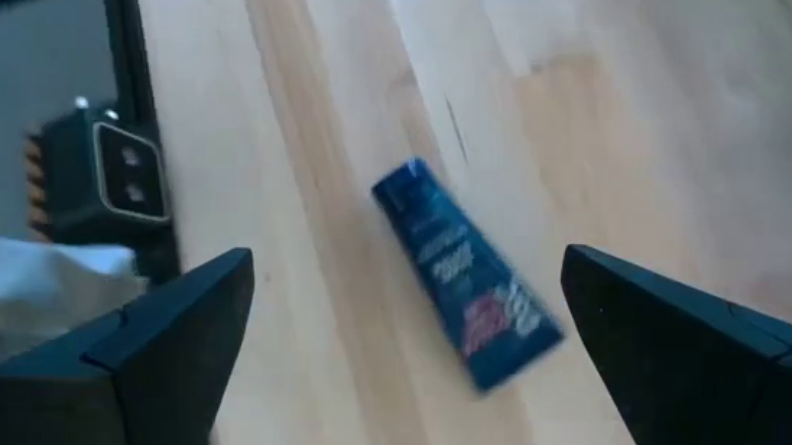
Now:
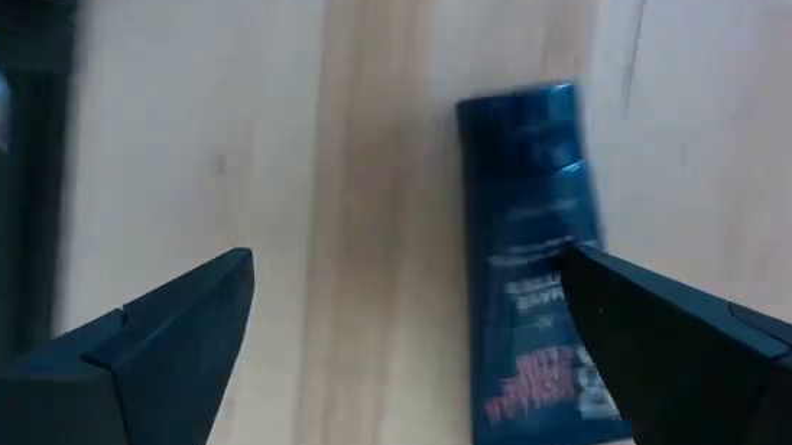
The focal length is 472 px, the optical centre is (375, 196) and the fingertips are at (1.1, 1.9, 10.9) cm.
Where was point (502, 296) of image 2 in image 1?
[438, 278]
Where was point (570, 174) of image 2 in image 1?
[437, 200]
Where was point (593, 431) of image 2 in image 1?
[533, 341]
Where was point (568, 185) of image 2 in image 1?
[439, 206]
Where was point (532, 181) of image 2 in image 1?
[417, 209]
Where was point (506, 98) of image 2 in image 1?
[392, 178]
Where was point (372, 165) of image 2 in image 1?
[347, 243]
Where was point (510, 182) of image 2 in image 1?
[408, 215]
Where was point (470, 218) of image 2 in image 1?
[403, 245]
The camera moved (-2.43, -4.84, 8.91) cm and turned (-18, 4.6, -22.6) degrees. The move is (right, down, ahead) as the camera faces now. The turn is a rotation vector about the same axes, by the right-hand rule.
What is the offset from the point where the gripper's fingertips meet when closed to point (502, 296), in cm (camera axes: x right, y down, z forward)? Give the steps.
In image 1: (438, 278)
Lens distortion: small
Corrected for the turn = (438, 278) rotated by (18, -4.6, 22.6) degrees = (393, 142)
Shift in y = 142 − 296 = -154 px
Pixels from centre = 142 − 196 = -54 px
Depth = (focal length × move down − pixels from centre × move ahead) / shift = (472 × (-4.84) − (-54) × 8.91) / (-154) = (-2284.48 − (-481.14)) / (-154) = -1803.34 / (-154) = 11.7 cm
Right of the camera = (x − centre x) × depth / focal length = (502 − 375) × 11.7 / 472 = 3.1 cm
Down from the camera = (y − centre y) × depth / focal length = (296 − 196) × 11.7 / 472 = 2.5 cm
Offset = (right, down, depth) − fingertips = (3.1, 2.5, 11.7) − (1.1, 1.9, 10.9) = (2.0, 0.6, 0.8) cm
Between the fingers? maybe
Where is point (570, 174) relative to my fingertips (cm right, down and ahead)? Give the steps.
In image 1: (437, 200)
Lens distortion: small
Corrected for the turn = (437, 200) rotated by (18, -4.6, 22.6) degrees = (424, 69)
Shift in x = 424 − 570 = -146 px
Pixels from centre = 424 − 375 = 49 px
Depth = (focal length × move right − pixels from centre × move ahead) / shift = (472 × (-2.43) − 49 × 8.91) / (-146) = (-1146.96 − 436.59) / (-146) = -1583.55 / (-146) = 10.8 cm
Right of the camera = (x − centre x) × depth / focal length = (570 − 375) × 10.8 / 472 = 4.5 cm
Down from the camera = (y − centre y) × depth / focal length = (174 − 196) × 10.8 / 472 = -0.5 cm
Offset = (right, down, depth) − fingertips = (4.5, -0.5, 10.8) − (1.1, 1.9, 10.9) = (3.4, -2.4, -0.1) cm
Between the fingers? no
